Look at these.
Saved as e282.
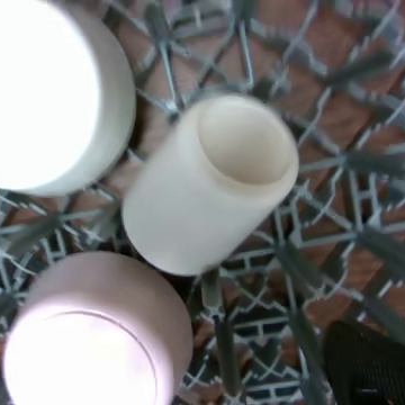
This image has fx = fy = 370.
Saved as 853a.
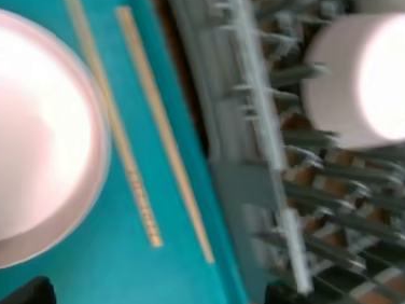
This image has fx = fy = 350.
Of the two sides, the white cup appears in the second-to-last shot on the left.
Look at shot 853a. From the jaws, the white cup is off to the right as seen in the photo.
